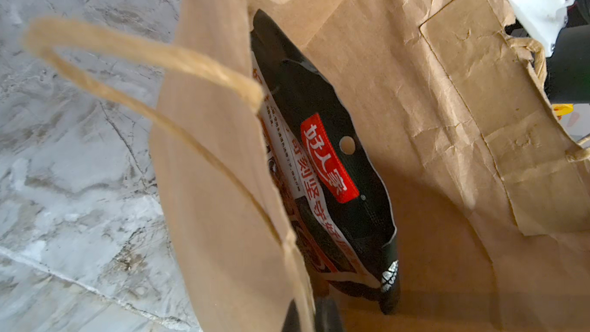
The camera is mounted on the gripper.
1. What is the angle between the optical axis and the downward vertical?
21°
